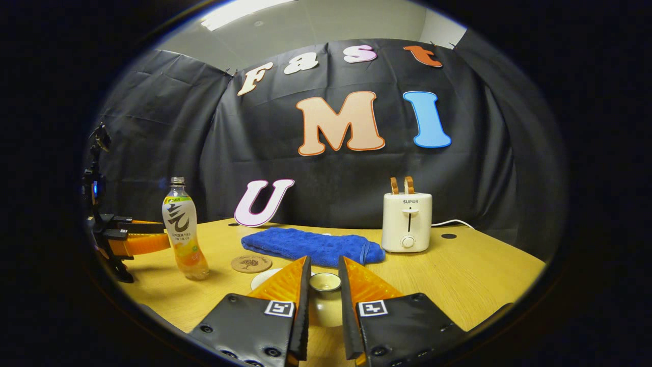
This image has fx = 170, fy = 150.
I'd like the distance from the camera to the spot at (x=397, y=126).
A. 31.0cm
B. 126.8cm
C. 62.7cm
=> C.
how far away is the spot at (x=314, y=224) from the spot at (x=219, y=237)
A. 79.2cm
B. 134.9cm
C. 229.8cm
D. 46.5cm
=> D.
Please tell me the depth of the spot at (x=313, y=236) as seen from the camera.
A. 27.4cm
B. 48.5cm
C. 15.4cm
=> B.
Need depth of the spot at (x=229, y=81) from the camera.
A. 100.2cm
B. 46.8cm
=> A.
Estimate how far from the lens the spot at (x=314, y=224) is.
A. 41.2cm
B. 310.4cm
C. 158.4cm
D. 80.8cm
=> D.
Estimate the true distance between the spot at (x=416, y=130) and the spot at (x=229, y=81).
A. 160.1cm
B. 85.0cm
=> A.
